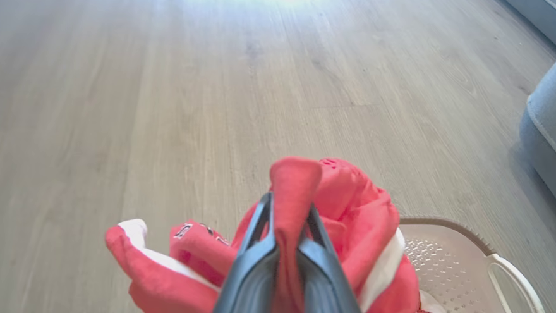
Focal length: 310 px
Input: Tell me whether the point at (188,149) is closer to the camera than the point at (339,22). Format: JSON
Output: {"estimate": true}
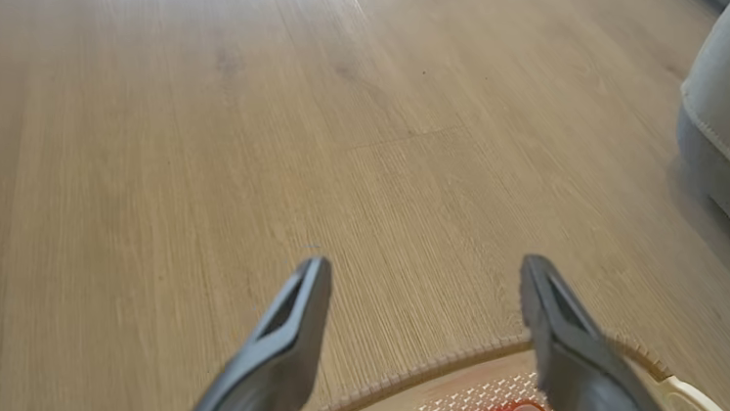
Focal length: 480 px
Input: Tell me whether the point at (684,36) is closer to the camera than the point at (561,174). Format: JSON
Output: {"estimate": false}
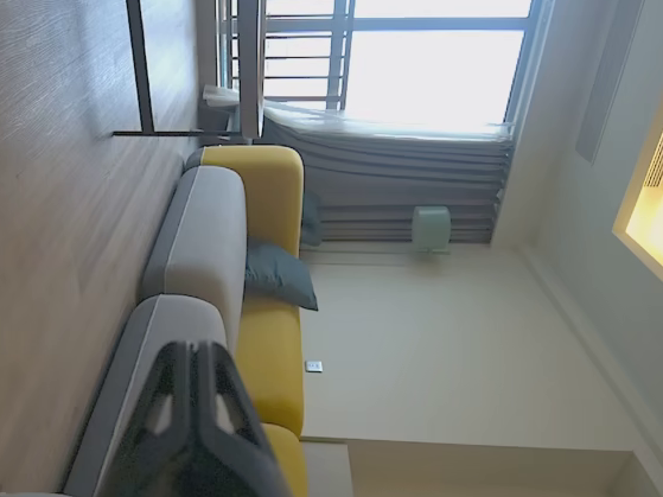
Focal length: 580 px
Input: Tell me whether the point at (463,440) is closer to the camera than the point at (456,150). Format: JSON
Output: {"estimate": true}
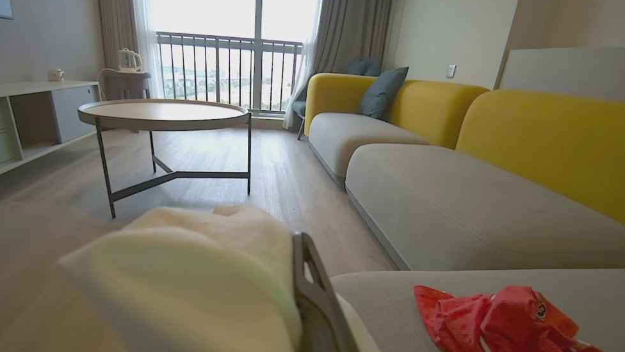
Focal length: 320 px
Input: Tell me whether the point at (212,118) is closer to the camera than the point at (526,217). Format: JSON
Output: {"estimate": false}
